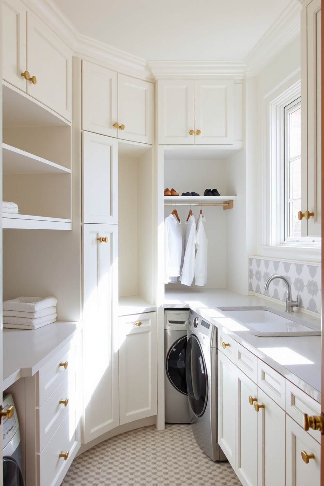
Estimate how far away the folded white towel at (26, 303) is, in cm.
213.1
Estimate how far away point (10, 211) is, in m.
1.665
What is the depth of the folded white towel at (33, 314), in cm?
212.9
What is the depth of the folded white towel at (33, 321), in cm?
212.9
